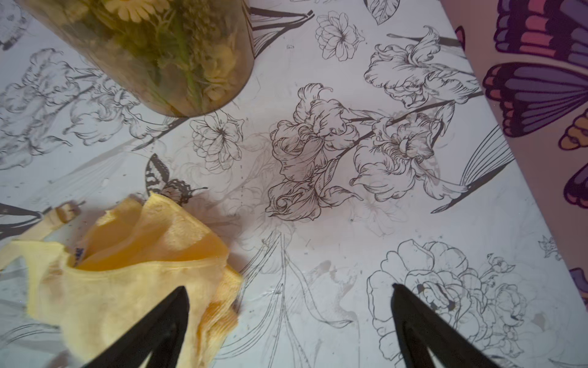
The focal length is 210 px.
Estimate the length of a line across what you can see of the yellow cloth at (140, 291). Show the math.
Real span ≈ 12.9 cm
Endpoints: (54, 324), (226, 260)
Apparent span = √((226 - 54)² + (324 - 260)²) = 184 px
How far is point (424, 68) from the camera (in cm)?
23.7
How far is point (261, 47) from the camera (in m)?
0.238
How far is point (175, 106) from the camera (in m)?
0.197
